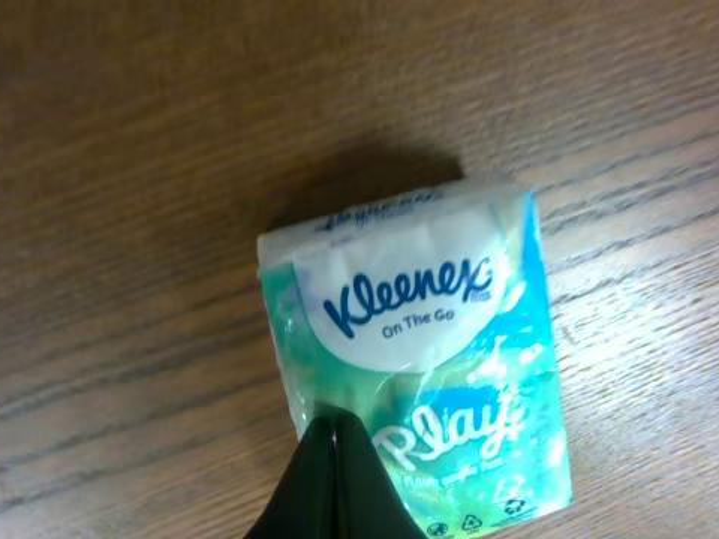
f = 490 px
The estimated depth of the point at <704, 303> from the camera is 13.7 cm.
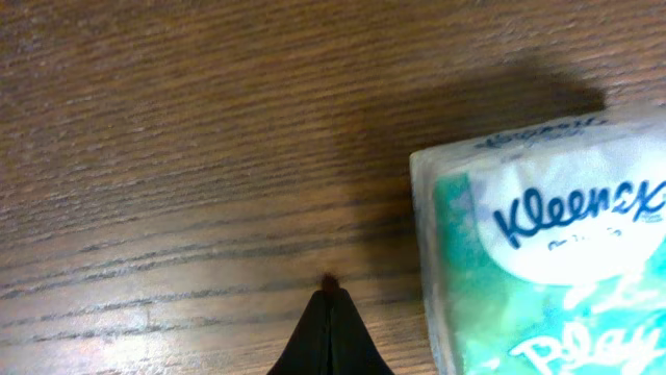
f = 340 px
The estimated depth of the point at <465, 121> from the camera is 8.4 cm.
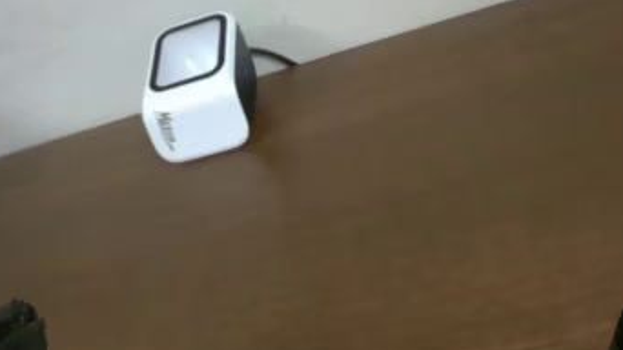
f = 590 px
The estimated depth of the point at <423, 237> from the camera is 35.8 cm.
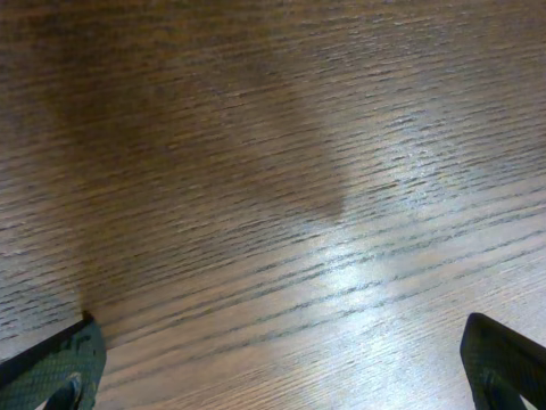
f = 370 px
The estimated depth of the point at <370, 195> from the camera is 10.9 cm.
